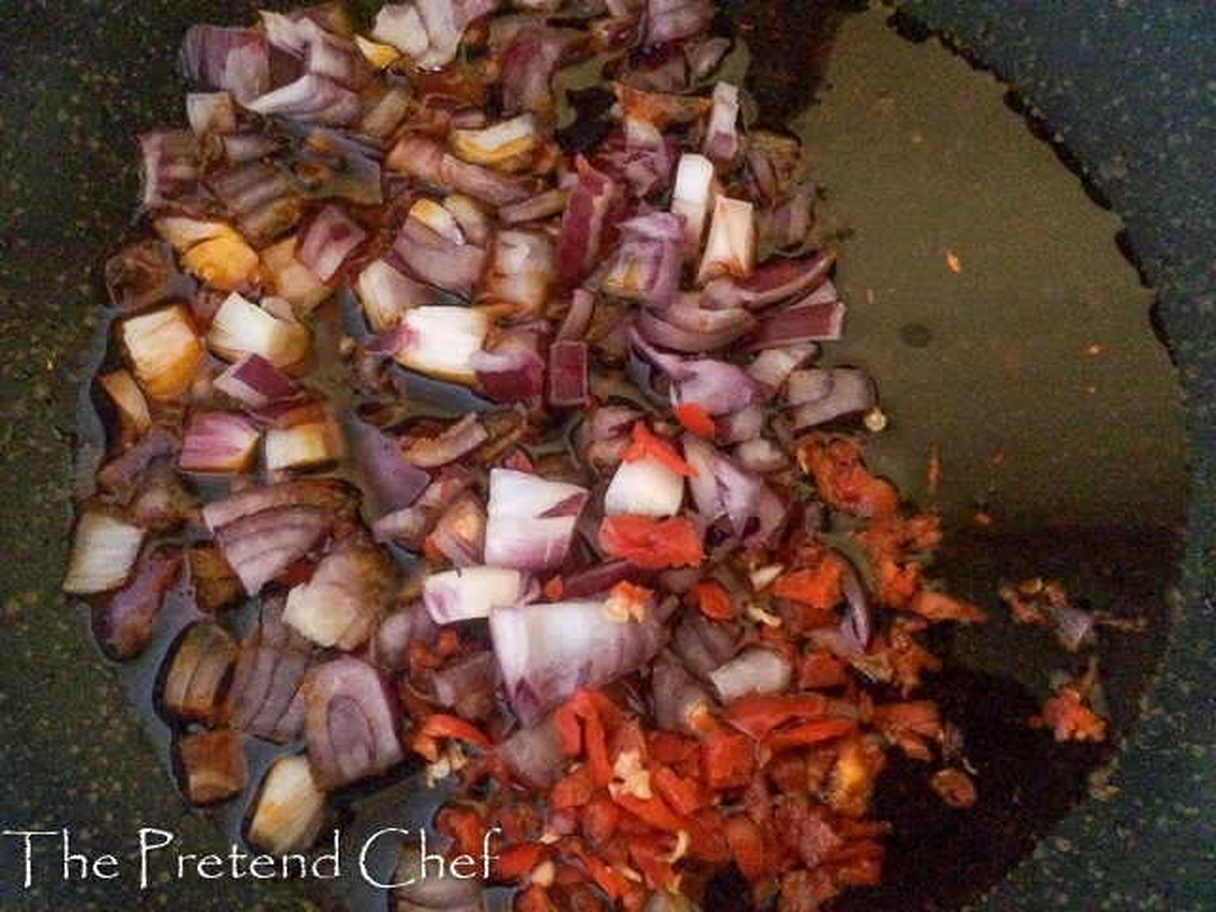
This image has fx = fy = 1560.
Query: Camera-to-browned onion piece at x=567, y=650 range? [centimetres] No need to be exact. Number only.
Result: 21
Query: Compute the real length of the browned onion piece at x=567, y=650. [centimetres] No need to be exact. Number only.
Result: 2
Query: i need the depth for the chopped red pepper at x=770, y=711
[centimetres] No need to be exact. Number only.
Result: 21
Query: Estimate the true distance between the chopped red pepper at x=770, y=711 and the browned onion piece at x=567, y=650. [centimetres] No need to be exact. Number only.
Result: 3
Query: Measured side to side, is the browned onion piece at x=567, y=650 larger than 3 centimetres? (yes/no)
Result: No.
